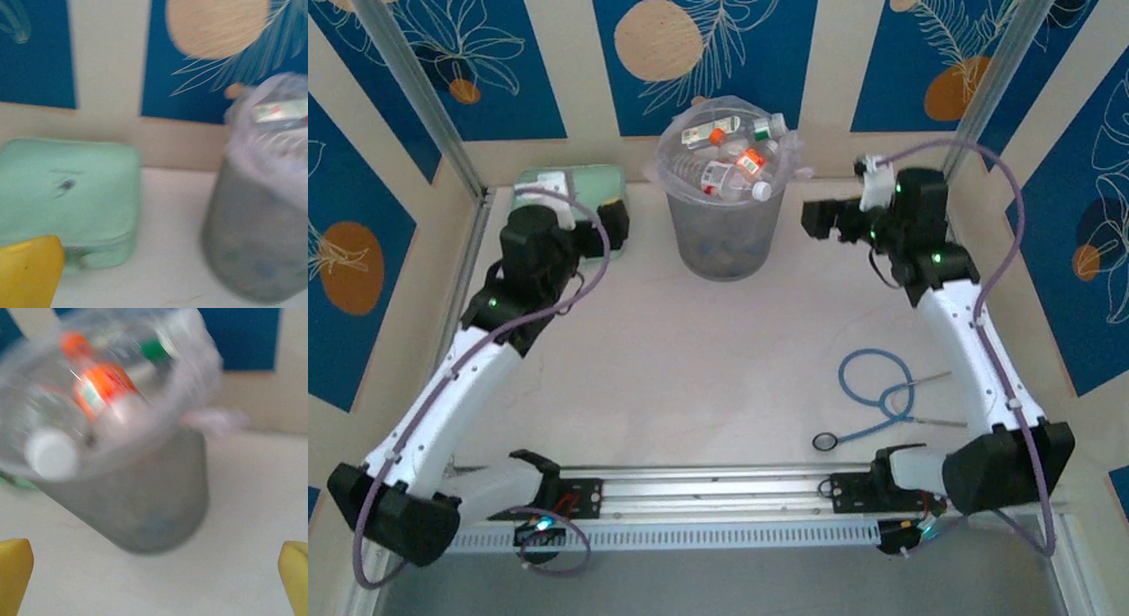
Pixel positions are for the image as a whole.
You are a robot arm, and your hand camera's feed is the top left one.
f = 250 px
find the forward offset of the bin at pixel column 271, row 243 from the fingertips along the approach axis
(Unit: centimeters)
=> About 15.6 cm.
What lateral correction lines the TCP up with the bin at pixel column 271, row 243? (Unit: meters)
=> Best guess: 0.101 m right.
